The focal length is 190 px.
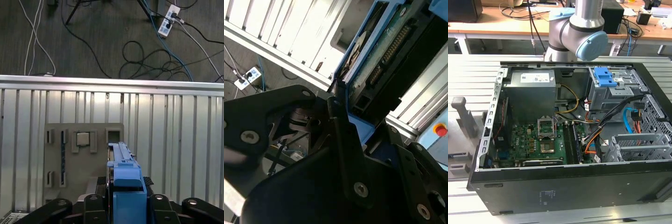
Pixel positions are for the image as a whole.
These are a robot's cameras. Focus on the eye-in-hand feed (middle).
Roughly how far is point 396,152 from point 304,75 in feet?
1.45

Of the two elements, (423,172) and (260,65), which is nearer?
(423,172)

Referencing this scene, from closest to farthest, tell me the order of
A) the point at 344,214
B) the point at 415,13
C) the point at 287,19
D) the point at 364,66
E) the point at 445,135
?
the point at 344,214
the point at 415,13
the point at 364,66
the point at 287,19
the point at 445,135

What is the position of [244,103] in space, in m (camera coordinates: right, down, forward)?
(-0.040, -0.004, 0.083)

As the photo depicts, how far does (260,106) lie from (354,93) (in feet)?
0.23

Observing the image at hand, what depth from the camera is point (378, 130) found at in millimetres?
131

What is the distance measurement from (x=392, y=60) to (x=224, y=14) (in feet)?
1.58

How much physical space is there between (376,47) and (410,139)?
533mm

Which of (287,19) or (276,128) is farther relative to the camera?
(287,19)

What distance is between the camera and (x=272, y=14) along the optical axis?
433 millimetres

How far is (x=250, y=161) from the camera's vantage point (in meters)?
0.07

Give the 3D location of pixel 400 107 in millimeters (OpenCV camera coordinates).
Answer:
(192, -13, 539)

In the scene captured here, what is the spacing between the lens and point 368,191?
2.60 inches

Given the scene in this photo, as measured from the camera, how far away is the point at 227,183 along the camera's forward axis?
0.06 meters

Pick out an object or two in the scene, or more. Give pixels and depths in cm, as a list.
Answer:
- disk (386, 56): 11.2 cm

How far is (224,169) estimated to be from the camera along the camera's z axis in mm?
65

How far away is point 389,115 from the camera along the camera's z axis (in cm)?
55.4

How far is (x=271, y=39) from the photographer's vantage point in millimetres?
462
